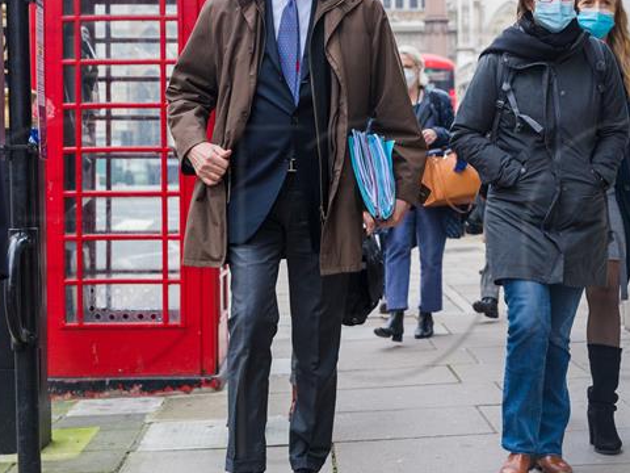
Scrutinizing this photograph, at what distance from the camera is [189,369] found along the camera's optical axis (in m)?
6.00

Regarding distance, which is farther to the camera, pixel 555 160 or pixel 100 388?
pixel 100 388

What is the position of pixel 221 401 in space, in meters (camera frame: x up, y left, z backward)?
(-0.78, 0.44, -5.69)

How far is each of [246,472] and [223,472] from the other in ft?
2.28

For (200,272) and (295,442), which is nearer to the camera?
(295,442)

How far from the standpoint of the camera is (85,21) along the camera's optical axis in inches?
233

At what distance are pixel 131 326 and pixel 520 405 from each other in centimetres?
253

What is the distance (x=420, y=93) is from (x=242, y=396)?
174 inches

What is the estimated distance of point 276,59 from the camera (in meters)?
3.78

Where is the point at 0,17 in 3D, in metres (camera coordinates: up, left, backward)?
(0.78, 1.12, -4.26)

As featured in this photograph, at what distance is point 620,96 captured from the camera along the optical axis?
4210mm

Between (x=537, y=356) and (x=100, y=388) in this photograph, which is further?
(x=100, y=388)

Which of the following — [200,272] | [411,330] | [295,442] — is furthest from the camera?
[411,330]

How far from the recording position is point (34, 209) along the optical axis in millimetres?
4320

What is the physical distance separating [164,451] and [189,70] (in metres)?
1.62

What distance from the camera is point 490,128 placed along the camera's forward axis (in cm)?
416

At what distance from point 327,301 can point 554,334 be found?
87cm

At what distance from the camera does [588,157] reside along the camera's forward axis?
4.14 metres

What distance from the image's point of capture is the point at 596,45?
421cm

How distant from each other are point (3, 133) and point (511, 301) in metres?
2.04

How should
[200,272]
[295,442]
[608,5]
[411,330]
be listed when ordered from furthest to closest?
[411,330] > [200,272] > [608,5] > [295,442]

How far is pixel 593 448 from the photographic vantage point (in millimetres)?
4493

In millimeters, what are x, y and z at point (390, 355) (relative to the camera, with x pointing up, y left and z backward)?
(-689, -439, -6896)
